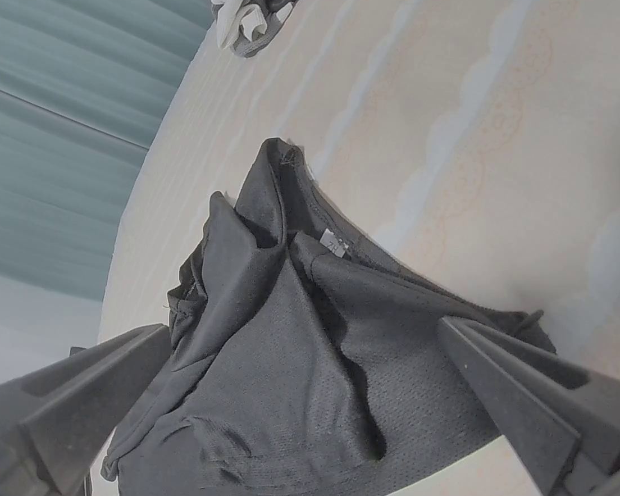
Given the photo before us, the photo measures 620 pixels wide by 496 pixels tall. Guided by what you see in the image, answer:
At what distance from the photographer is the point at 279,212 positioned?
169 mm

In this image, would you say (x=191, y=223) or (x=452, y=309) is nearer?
(x=452, y=309)

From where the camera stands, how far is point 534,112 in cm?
8.1

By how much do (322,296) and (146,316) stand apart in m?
0.42

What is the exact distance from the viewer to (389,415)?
0.339 ft

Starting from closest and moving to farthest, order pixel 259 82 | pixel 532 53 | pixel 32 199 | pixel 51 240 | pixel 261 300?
pixel 532 53 → pixel 261 300 → pixel 259 82 → pixel 32 199 → pixel 51 240

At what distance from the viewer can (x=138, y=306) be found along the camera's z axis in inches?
20.07

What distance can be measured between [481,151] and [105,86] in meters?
1.80

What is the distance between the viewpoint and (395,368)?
108mm

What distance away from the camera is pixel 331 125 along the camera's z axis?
0.576ft

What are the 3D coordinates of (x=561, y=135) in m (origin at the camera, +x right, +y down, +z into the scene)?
(0.085, -0.032, 0.074)

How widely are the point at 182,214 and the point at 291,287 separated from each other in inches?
12.22

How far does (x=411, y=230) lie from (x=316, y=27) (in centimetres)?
21.9

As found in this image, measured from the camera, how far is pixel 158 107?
1.39 metres

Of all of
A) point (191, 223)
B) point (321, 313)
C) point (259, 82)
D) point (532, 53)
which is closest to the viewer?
point (532, 53)

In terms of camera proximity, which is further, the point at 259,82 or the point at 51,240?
the point at 51,240

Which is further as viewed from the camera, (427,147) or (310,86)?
(310,86)

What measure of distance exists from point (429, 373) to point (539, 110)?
10.0 centimetres

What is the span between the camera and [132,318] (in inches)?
21.70

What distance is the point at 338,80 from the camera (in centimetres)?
17.9

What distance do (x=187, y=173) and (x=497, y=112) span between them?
449 millimetres

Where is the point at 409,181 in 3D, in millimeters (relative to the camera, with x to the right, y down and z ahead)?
(44, -28, 124)

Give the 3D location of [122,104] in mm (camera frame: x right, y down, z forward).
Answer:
(-1059, -758, 1303)
